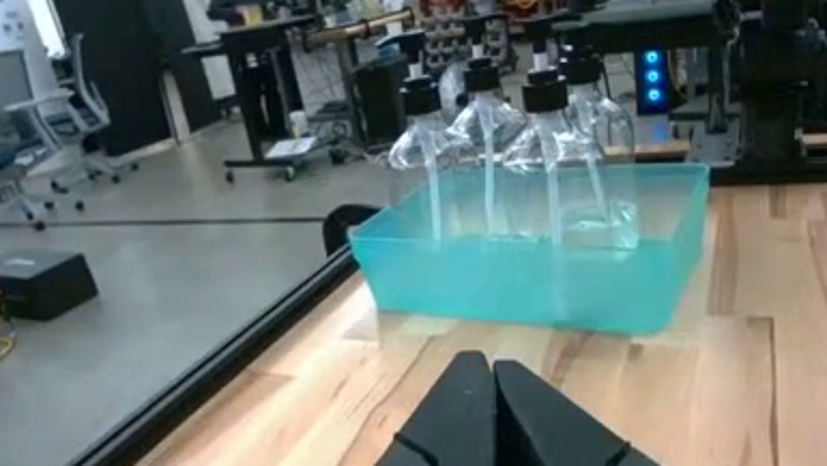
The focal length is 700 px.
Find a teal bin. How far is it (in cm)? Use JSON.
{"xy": [598, 280], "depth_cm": 44.9}
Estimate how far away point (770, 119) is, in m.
0.647
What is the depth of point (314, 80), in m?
4.331
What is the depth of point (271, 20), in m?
3.824
